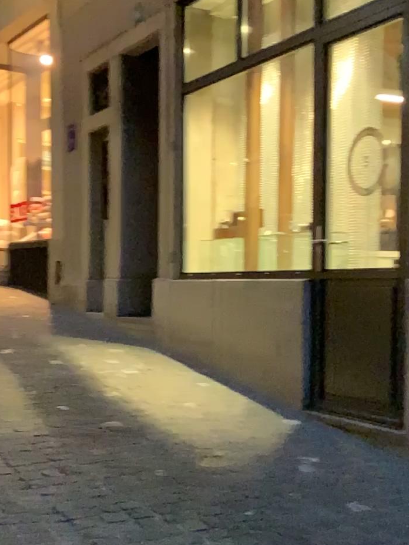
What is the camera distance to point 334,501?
411 cm

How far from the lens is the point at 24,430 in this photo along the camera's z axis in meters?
5.02

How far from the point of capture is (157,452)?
4745mm

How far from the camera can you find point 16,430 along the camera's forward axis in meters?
5.01
